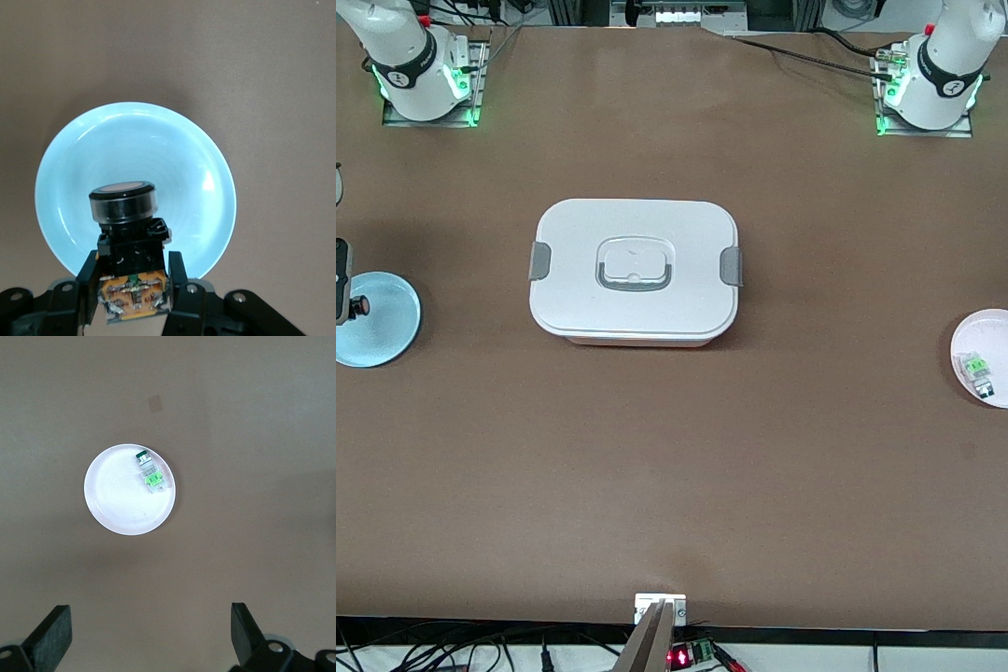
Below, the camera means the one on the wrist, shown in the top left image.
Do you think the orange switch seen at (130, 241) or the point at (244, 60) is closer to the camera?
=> orange switch seen at (130, 241)
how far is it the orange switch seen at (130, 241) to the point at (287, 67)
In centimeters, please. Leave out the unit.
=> 19
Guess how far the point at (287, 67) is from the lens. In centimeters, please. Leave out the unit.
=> 23
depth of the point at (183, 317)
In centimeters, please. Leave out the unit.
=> 9
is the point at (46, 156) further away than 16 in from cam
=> No.
